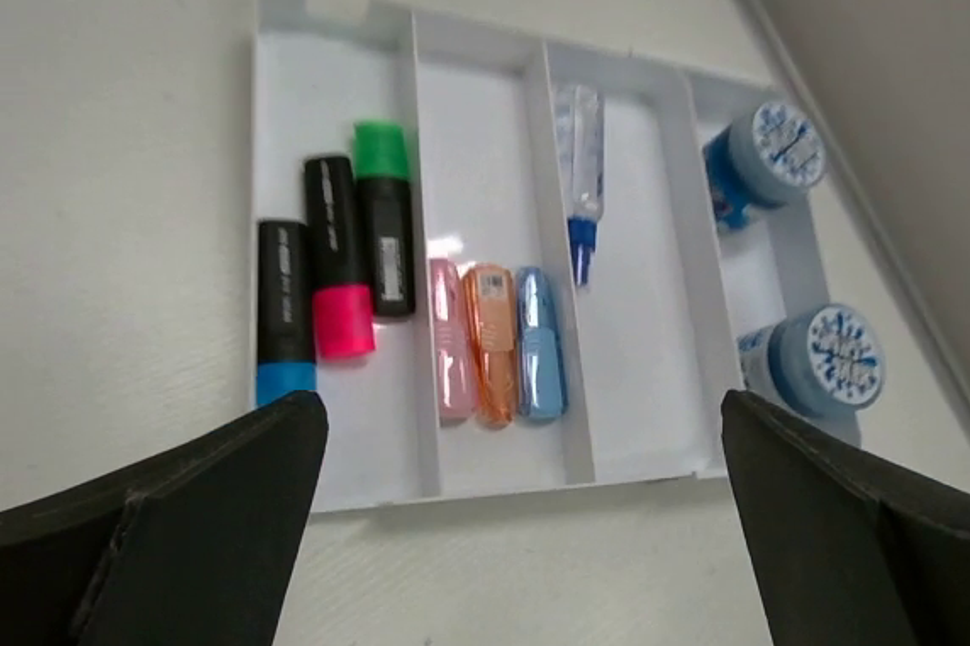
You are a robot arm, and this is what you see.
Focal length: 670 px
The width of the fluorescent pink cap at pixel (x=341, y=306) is 27 mm.
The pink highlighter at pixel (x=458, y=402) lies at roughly 332 mm from the camera.
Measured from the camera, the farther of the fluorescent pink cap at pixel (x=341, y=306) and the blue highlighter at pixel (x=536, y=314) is the blue highlighter.
